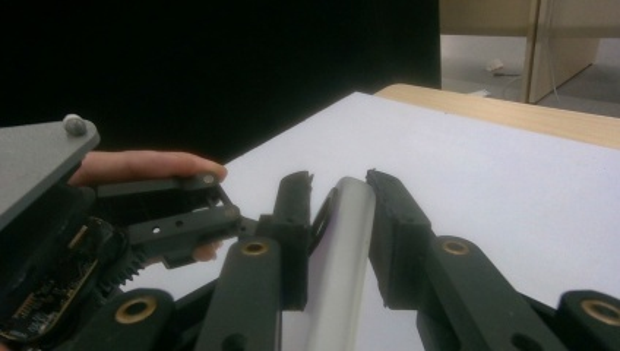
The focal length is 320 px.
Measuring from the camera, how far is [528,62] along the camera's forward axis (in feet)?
4.828

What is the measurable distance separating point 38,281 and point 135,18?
0.821 meters

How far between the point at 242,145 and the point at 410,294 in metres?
1.009

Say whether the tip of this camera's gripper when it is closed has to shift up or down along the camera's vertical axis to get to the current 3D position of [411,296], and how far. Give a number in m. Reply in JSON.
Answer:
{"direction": "down", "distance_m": 0.023}

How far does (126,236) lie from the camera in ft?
0.445

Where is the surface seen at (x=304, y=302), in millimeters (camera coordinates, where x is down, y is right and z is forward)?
(31, -1, 78)

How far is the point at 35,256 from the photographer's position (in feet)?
0.326

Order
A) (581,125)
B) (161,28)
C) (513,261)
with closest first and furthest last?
1. (513,261)
2. (581,125)
3. (161,28)

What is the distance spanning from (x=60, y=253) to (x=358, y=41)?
4.695ft

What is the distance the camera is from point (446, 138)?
1.304 feet

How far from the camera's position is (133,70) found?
76.0cm

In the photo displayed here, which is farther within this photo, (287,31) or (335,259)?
(287,31)

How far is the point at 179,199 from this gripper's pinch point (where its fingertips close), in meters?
0.083

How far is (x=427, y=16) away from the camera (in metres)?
1.269

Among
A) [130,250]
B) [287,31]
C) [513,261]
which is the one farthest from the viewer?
[287,31]

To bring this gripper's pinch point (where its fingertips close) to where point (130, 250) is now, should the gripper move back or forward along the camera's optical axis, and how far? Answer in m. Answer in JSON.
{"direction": "forward", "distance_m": 0.023}

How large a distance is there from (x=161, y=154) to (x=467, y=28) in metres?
1.868

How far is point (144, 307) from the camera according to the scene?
0.190 feet

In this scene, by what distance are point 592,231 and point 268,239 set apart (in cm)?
28.9

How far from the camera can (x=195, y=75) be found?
0.885 meters

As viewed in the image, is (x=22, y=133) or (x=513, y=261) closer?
(x=22, y=133)

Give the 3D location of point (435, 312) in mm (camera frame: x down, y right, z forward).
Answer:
(30, 27, 69)

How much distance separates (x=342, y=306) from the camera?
0.243 ft

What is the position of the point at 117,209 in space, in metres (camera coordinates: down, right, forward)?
(0.015, -0.085, 0.141)

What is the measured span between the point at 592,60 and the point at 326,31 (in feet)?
5.043

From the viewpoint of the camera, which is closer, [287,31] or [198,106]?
[198,106]

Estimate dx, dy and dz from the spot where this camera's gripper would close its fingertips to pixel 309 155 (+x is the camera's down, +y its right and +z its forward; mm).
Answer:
(-35, -10, 338)
